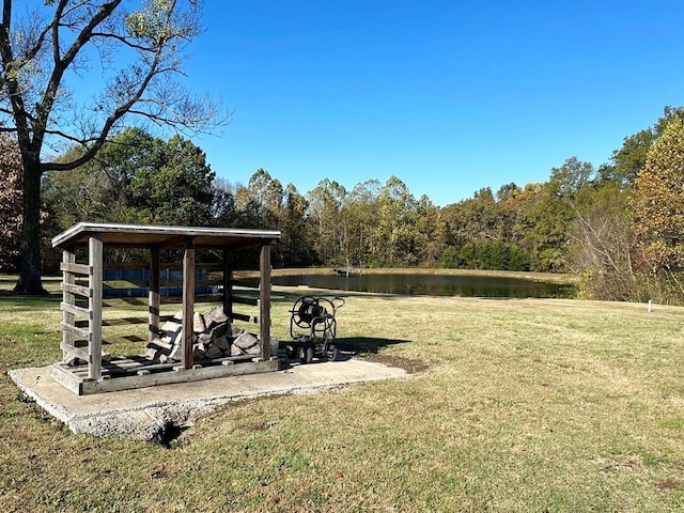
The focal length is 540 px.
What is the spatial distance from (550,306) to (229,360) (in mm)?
13802

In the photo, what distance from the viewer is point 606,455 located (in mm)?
4301

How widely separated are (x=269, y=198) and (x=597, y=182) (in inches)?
1497

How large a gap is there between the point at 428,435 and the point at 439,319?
337 inches

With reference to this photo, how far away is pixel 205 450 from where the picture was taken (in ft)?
13.8

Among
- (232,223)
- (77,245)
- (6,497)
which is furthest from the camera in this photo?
(232,223)

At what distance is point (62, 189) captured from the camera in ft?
123

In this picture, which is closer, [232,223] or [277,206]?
[232,223]

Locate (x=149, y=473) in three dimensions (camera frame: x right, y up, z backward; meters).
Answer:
(-1.34, -1.51, -3.73)

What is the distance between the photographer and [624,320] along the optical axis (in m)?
13.5

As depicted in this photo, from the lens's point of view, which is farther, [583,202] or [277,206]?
[277,206]

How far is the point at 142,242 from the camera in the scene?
22.1ft

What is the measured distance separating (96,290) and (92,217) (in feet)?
108

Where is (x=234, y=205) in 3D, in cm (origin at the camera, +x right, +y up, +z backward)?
(-1029, 486, -5141)

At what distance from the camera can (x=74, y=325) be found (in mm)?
6340

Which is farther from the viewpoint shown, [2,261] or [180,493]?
[2,261]

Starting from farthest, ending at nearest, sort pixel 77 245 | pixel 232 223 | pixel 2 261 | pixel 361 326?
1. pixel 232 223
2. pixel 2 261
3. pixel 361 326
4. pixel 77 245

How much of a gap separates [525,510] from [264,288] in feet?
13.6

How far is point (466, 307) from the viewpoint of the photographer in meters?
16.6

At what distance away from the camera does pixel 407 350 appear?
8.66 meters

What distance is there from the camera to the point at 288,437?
4.47 metres

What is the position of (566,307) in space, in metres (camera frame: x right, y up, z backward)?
(7.19, -1.62, -17.16)

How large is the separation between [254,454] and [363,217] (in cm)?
5875
